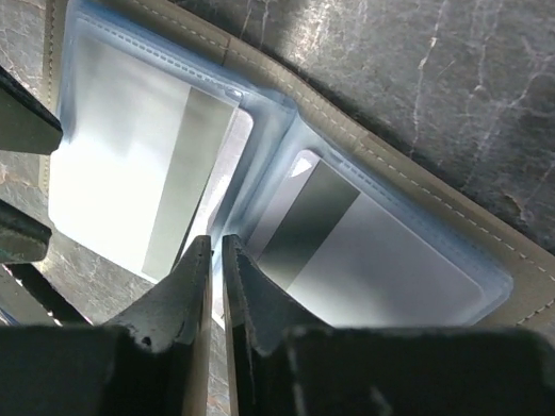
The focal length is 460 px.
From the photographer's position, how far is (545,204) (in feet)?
0.347

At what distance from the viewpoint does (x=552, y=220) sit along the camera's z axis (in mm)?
107

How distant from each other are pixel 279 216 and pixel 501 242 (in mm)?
56

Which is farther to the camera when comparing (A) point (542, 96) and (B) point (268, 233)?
(B) point (268, 233)

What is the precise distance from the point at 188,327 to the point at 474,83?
7.6 cm

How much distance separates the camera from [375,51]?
0.352 ft

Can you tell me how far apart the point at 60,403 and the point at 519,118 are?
3.95 inches

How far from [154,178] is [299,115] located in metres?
0.051

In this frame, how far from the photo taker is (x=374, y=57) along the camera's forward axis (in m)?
0.108

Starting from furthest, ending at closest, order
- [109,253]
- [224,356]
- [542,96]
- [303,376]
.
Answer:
[224,356] → [109,253] → [542,96] → [303,376]

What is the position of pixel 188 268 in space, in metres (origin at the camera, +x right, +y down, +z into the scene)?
(-0.022, 0.014, 0.109)

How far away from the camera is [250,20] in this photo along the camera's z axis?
0.391ft

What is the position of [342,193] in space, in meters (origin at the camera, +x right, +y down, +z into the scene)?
(0.017, -0.004, 0.124)

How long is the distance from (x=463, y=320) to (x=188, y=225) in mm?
84

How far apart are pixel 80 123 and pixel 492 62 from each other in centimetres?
11.6

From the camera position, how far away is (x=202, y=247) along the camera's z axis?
0.127 meters

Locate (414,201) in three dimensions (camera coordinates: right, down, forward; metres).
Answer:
(0.034, -0.002, 0.119)

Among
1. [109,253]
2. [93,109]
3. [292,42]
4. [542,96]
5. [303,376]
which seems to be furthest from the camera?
[109,253]

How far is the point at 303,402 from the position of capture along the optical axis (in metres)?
0.032

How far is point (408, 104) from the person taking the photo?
4.32 inches

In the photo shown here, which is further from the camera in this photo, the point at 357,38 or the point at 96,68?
the point at 96,68

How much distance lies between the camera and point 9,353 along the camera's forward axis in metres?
0.031

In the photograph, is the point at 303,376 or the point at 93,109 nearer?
the point at 303,376
